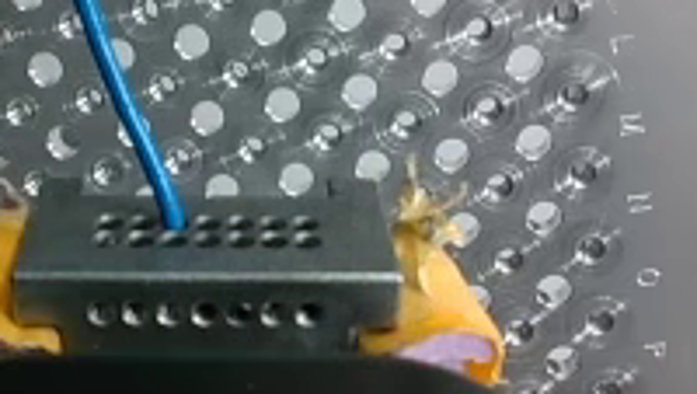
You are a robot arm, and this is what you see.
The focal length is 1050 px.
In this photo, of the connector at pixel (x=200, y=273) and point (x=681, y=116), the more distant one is point (x=681, y=116).
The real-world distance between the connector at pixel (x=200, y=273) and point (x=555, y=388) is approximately 200 millimetres.
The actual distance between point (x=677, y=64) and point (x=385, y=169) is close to 76 millimetres.
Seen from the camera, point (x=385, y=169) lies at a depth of 281 millimetres.
